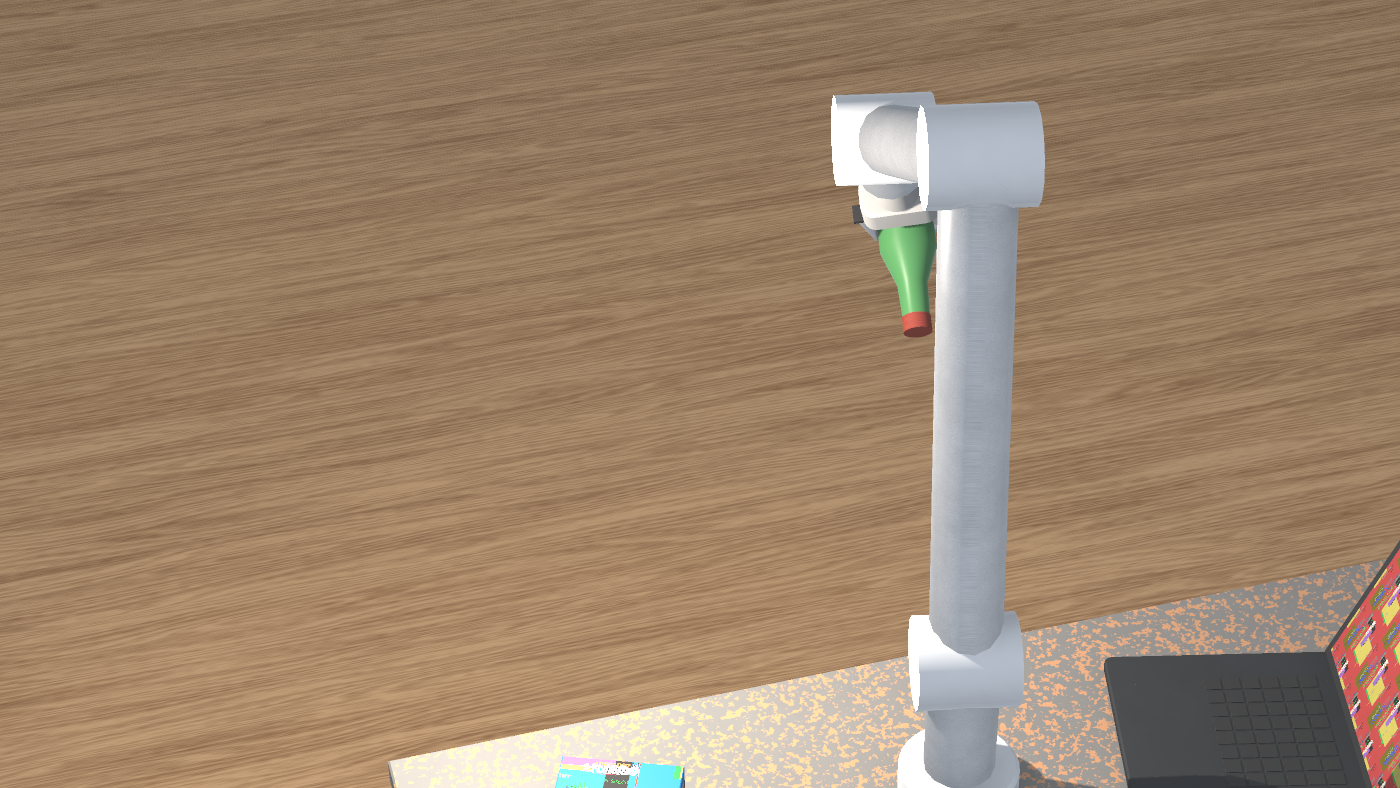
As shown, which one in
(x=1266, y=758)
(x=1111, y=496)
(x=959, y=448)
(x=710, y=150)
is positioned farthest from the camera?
(x=710, y=150)

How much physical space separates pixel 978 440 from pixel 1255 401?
2.115m

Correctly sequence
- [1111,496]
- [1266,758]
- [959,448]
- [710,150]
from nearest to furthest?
[959,448], [1266,758], [1111,496], [710,150]

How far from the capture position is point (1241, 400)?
4352mm

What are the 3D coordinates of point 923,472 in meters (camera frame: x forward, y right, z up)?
(4.218, 0.349, -0.122)

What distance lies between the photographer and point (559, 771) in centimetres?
257.0

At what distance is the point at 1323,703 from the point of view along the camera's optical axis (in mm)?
2653

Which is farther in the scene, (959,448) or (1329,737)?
(1329,737)

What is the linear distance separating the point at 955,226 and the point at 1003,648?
0.421 metres

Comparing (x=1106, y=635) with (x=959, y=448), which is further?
(x=1106, y=635)

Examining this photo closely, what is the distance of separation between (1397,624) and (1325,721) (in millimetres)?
123

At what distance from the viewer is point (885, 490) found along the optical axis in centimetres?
418.4

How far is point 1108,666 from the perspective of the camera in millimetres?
2699

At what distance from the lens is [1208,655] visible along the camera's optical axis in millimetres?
2709

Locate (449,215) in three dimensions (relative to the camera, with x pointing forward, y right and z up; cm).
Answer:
(481.2, -44.6, 31.8)

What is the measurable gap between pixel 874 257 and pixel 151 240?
127.1 cm

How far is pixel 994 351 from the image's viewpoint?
2301 millimetres

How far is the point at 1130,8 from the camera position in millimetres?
5366

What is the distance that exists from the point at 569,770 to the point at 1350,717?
0.759m

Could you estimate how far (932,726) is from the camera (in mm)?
2511

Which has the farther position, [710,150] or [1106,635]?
[710,150]

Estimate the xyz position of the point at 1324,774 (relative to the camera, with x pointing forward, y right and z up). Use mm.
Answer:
(2576, 595, -362)

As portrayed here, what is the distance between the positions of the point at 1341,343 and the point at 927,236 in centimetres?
186.0
